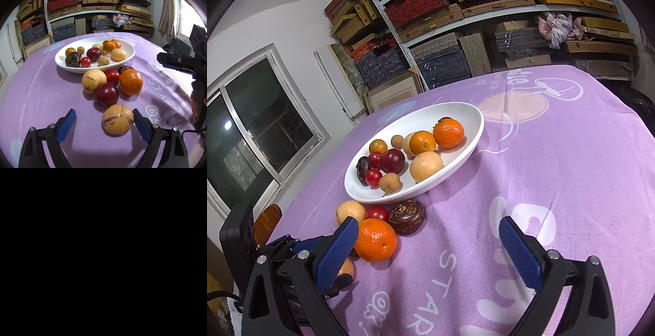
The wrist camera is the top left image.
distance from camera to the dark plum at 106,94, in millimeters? The camera is 116 mm from the dark plum at 106,94.
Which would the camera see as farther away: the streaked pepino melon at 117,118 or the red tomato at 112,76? The red tomato is the farther one.
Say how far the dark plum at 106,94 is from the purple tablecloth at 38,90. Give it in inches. Roughly 7.5 in in a straight line.
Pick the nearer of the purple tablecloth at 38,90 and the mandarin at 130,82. It looks like the mandarin is nearer.
